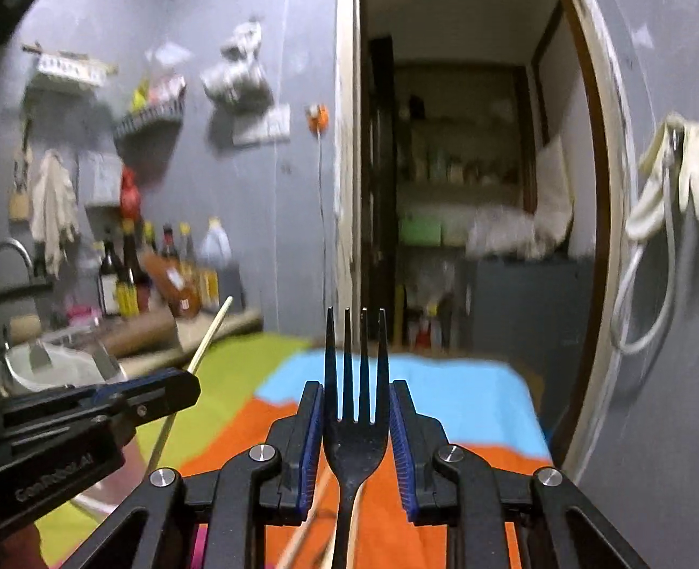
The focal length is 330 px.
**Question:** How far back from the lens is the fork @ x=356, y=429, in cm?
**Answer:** 10.4

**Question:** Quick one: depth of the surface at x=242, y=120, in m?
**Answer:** 0.793

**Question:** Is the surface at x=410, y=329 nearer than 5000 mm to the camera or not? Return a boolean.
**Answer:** True

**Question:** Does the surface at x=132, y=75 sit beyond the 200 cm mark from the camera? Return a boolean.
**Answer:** False

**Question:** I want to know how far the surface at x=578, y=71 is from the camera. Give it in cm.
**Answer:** 90.6

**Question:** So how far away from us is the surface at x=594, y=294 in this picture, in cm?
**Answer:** 73.0

